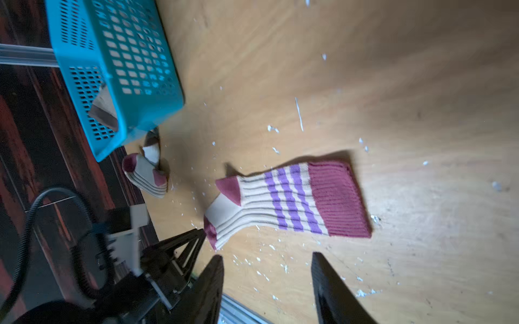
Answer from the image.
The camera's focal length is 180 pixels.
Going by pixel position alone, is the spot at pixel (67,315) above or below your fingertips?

below

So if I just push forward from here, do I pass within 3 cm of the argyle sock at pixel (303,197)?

no

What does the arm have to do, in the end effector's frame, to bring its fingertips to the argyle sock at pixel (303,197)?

right by 4.5 cm, down by 3.7 cm, forward by 10.2 cm

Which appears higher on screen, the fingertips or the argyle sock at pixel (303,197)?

the argyle sock at pixel (303,197)

